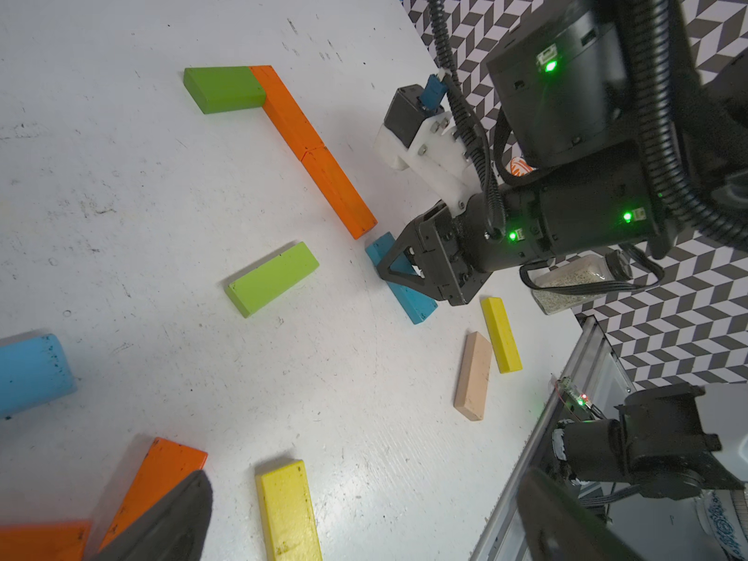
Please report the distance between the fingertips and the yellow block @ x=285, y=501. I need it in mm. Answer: The fingertips are 124 millimeters from the yellow block @ x=285, y=501.
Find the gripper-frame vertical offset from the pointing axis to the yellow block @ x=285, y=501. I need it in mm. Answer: The up/down offset of the yellow block @ x=285, y=501 from the tool axis, in the gripper's frame, is 102 millimeters down.
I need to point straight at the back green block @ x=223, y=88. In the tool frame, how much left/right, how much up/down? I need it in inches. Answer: The in-plane displacement from the gripper axis to the back green block @ x=223, y=88 amounts to 4.3 inches to the left and 4.6 inches up.
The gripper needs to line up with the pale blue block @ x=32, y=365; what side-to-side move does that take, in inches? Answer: It's 6.0 inches to the left.
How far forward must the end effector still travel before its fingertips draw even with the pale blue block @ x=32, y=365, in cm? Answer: Still 5.9 centimeters.
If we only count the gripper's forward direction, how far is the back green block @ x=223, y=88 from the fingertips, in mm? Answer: About 256 millimeters along the axis.
